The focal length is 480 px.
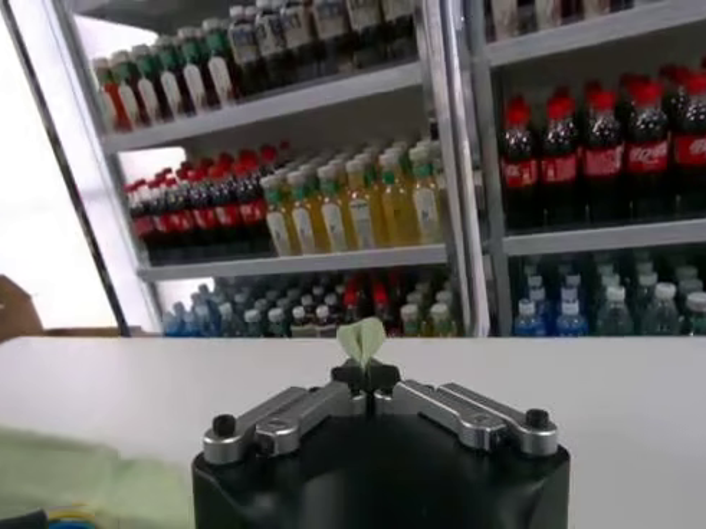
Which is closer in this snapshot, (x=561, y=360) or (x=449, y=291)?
(x=561, y=360)

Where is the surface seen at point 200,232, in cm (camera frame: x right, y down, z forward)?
(-39.3, -8.3, 122.9)

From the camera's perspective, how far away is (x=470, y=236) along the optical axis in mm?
857

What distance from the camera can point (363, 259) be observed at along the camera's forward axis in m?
1.050

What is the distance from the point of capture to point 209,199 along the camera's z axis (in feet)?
3.879

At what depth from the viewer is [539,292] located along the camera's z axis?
3.348ft

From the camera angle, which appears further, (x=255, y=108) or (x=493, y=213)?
(x=255, y=108)

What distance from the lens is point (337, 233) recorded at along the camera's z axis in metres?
1.077

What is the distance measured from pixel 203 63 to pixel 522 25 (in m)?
0.697

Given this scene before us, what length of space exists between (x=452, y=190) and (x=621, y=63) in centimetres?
55.7

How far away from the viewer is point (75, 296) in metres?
2.514

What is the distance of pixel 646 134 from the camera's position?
2.658ft

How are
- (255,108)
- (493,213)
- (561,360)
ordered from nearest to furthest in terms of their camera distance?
(561,360)
(493,213)
(255,108)

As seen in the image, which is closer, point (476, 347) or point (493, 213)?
point (476, 347)

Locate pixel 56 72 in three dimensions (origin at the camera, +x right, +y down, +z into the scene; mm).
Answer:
(-1273, -823, 2041)

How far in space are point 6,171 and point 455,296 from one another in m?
2.413

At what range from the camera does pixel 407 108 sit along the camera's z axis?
4.086ft

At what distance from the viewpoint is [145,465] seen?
37.3cm

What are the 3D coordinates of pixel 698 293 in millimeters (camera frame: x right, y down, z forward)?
(633, 54, 867)

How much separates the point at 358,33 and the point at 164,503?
0.904 m

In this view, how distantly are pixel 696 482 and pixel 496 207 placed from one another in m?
0.693

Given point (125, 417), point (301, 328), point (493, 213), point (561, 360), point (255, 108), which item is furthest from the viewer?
point (301, 328)

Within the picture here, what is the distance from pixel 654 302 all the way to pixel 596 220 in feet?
0.612
